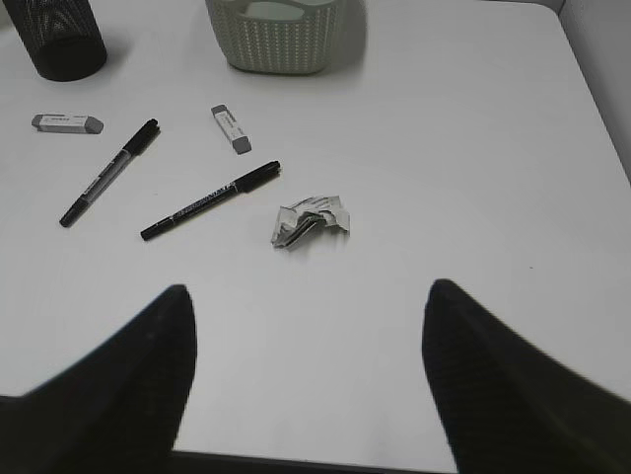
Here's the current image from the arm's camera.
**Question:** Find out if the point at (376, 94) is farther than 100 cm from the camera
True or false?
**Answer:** false

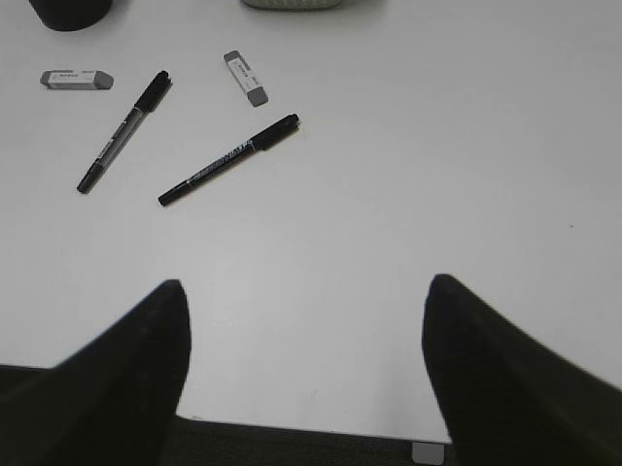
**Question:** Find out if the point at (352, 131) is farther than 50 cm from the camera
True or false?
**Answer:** false

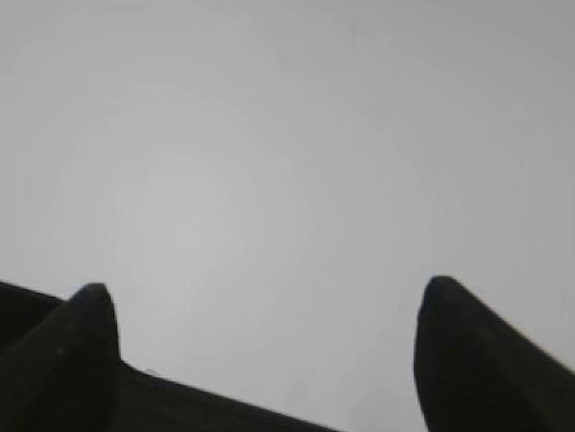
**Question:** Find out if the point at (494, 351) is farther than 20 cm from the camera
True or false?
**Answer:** false

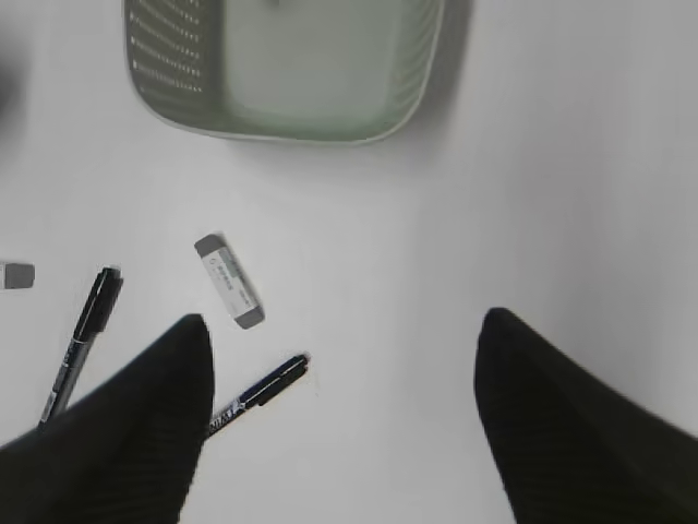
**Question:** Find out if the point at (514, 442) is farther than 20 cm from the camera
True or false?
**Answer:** false

